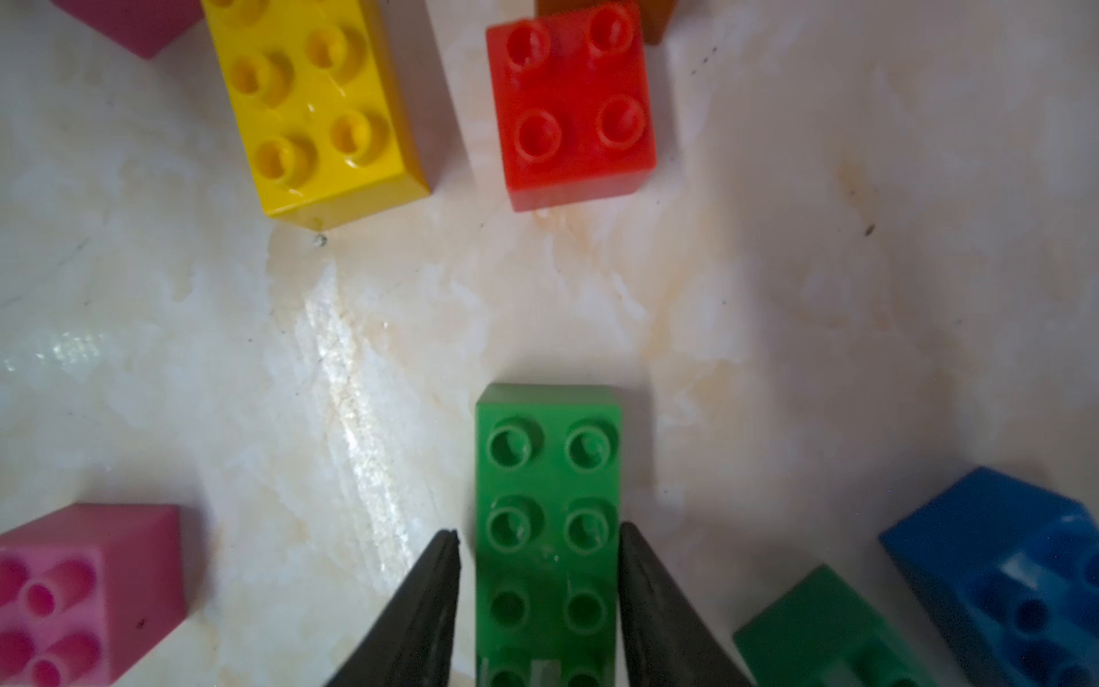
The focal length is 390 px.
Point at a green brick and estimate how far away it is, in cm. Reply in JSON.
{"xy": [547, 430], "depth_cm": 8.6}
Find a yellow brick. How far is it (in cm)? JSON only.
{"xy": [303, 53], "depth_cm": 7.9}
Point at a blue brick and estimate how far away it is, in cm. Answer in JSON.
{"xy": [993, 554], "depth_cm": 8.4}
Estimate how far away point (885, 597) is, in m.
0.104
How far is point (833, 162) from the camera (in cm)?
9.9
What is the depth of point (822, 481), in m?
0.103
